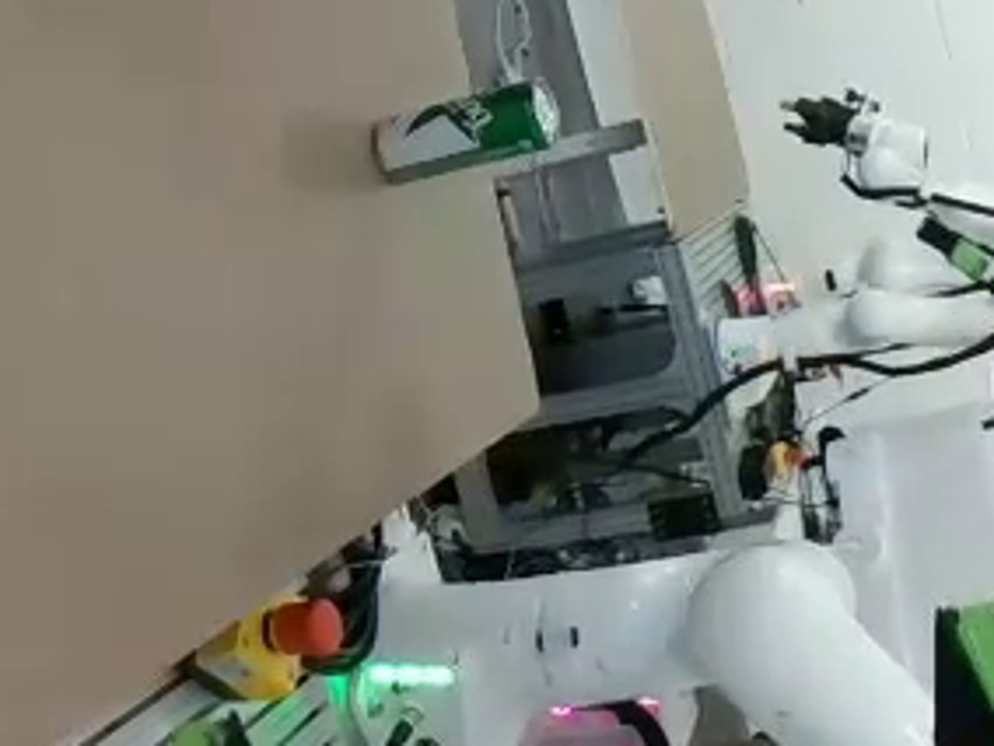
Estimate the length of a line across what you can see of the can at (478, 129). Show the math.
Actual size ≈ 14.3 cm
Endpoints: (376, 155), (559, 109)
Size in pixels = √((559 − 376)² + (155 − 109)²) = 189 px
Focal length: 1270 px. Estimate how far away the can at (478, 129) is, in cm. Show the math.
Distance from the camera = focal length × actual size / size in pixels = 1270 × 14.3 / 189 = 96.1 cm
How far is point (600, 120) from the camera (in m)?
4.750
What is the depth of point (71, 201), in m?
0.594
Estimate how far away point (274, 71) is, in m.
0.813
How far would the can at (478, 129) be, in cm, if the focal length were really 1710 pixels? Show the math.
Distance from the camera = focal length × actual size / size in pixels = 1710 × 14.3 / 189 = 129.4 cm
